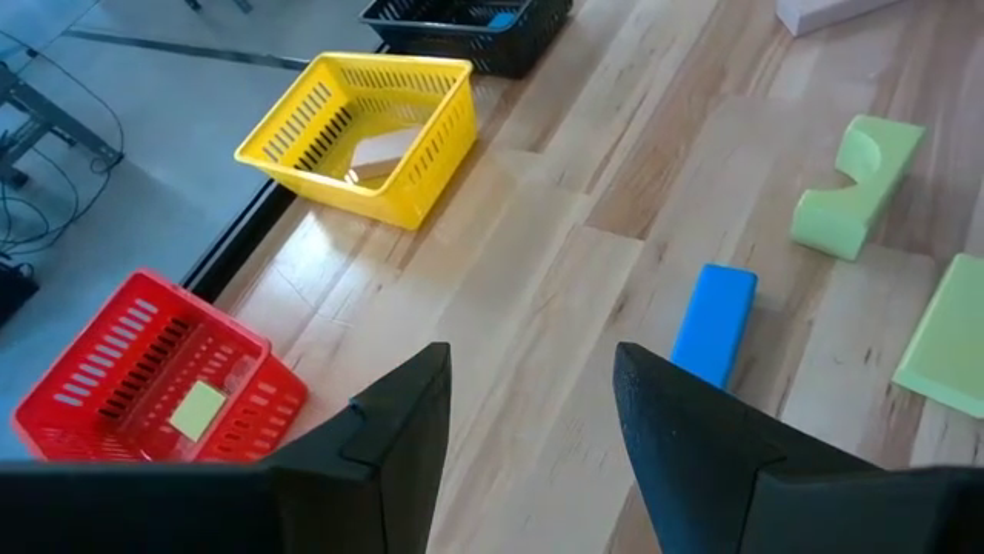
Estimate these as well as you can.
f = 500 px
If someone meant to list the green block near (x=941, y=368) and the blue block near (x=712, y=330) from right to left but mistakenly went left to right, which would they name first, the blue block near (x=712, y=330) or the green block near (x=941, y=368)?
1. the green block
2. the blue block
=> 2.
If a robot used the green block near (x=941, y=368)'s position as its estimate of where the blue block near (x=712, y=330) is, which way would that estimate be off in the image, right or left?
1. right
2. left
=> 1.
